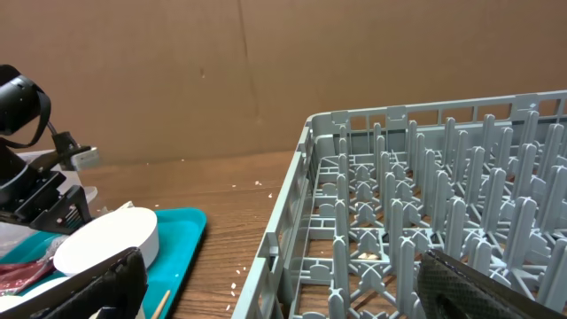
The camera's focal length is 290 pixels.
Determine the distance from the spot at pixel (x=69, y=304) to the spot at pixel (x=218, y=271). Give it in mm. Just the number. 308
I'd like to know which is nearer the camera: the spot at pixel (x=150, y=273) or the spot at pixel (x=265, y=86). spot at pixel (x=150, y=273)
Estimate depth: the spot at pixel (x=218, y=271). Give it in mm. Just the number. 350
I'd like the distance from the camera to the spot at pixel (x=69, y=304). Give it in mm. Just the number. 63
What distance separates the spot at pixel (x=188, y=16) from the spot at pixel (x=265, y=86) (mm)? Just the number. 197
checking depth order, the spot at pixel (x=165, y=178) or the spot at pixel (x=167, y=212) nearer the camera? spot at pixel (x=167, y=212)
